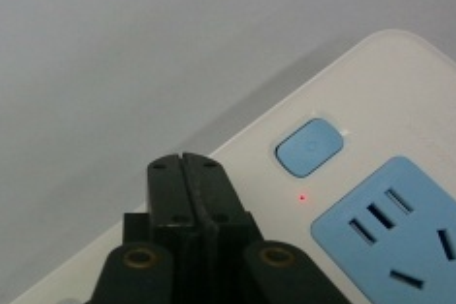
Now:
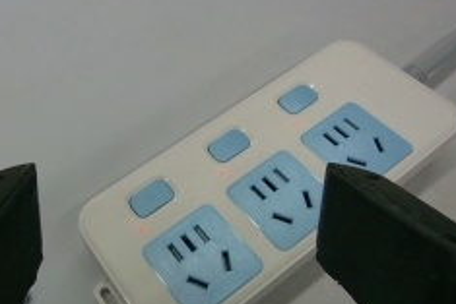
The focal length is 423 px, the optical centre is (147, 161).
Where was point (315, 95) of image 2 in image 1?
[338, 140]
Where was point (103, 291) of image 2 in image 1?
out of view
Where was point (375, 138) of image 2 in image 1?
[441, 231]
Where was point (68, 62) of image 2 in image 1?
out of view
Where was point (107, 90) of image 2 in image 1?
[20, 96]
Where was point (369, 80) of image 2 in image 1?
[434, 110]
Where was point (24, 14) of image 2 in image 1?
out of view
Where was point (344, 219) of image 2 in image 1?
on the gripper
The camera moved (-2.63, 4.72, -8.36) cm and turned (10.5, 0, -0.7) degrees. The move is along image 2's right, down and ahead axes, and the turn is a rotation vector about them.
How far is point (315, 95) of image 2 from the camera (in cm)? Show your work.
In image 1: (338, 140)
Lens distortion: small
With the camera's turn undone = (338, 140) rotated by (-10.5, 0, 0.7) degrees = (339, 220)
Disparity in y = 220 - 95 = 125 px
Pixels from centre = 220 - 161 = 59 px
Depth = (focal length * move down - pixels from centre * move ahead) / disparity = (423 * 4.72 - 59 * (-8.36)) / 125 = (1996.56 - (-493.24)) / 125 = 2489.8 / 125 = 19.9 cm
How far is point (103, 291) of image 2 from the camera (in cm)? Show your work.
In image 1: out of view, so can't triangulate
Estimated depth: about 18.4 cm
